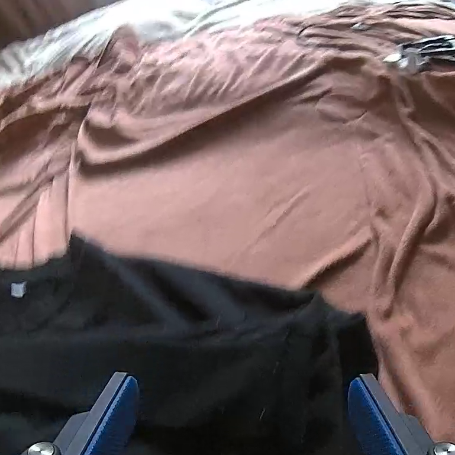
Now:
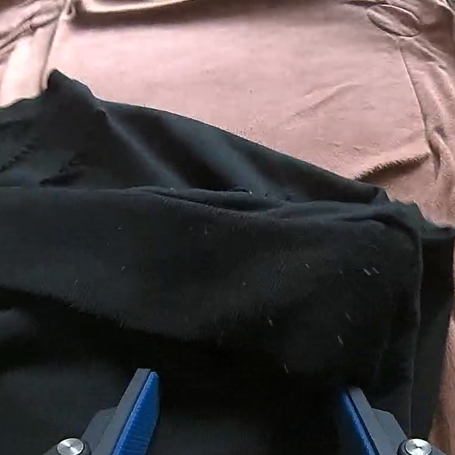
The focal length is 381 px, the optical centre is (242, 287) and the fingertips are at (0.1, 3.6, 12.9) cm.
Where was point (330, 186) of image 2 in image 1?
[277, 300]
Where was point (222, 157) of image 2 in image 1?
[202, 291]
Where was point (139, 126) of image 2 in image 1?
[141, 274]
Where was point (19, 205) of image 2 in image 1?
[62, 344]
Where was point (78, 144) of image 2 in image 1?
[101, 295]
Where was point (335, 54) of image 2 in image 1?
[292, 164]
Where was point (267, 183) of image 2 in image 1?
[235, 306]
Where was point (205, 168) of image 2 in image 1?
[186, 298]
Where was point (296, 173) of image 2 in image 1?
[255, 294]
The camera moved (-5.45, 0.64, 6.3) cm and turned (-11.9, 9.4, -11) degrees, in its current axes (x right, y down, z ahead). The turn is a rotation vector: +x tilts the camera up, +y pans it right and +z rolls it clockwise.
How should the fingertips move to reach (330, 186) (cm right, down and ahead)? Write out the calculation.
Match in image 1: (277, 300)
Lens distortion: small
Corrected for the turn = (277, 300) rotated by (11.9, -9.4, 11) degrees = (219, 221)
Disparity in x = 219 - 330 = -111 px
Pixels from centre = 219 - 242 = -23 px
Depth = (focal length * move right - pixels from centre * move ahead) / disparity = (381 * (-5.45) - (-23) * 6.3) / (-111) = (-2076.45 - (-144.9)) / (-111) = -1931.55 / (-111) = 17.4 cm
Right of the camera ~ 4.2 cm
Down from the camera ~ -4.9 cm
From the fingertips = (right, down, depth) - fingertips = (4.2, -4.9, 17.4) - (0.1, 3.6, 12.9) = (4.1, -8.5, 4.5) cm
Between the fingers? no
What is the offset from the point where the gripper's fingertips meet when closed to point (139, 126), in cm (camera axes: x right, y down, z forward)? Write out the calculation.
Match in image 1: (141, 274)
Lens distortion: too large to triangulate
Depth ~ 18.5 cm
Right of the camera ~ -5.5 cm
Down from the camera ~ -8.6 cm
From the fingertips = (right, down, depth) - fingertips = (-5.5, -8.6, 18.5) - (0.1, 3.6, 12.9) = (-5.6, -12.2, 5.6) cm
Between the fingers? no
